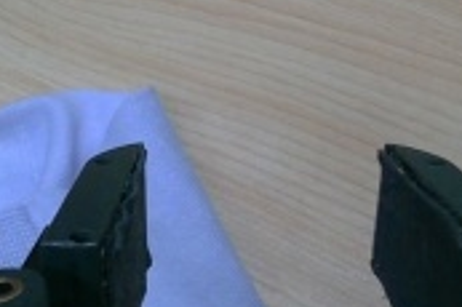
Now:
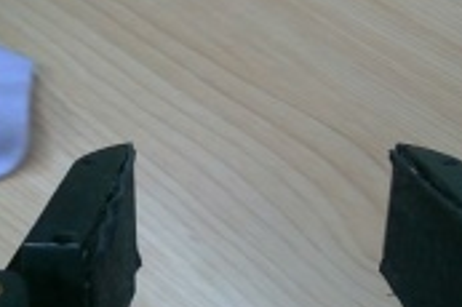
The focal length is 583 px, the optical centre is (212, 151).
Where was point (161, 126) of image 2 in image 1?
out of view
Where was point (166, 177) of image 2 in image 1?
out of view
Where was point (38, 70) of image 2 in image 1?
out of view
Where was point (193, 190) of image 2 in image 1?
out of view
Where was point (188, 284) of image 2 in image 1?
out of view
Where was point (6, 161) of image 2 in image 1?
out of view
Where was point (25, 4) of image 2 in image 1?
out of view
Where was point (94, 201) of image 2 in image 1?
on the gripper
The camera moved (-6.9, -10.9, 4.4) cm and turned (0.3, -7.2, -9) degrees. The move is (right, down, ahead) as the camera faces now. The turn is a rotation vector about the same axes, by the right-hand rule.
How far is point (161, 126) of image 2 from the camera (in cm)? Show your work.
Same point in image 1: out of view, so can't triangulate
Estimated depth ≈ 24.1 cm
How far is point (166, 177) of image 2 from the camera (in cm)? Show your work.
Same point in image 1: out of view, so can't triangulate
Estimated depth ≈ 22.6 cm
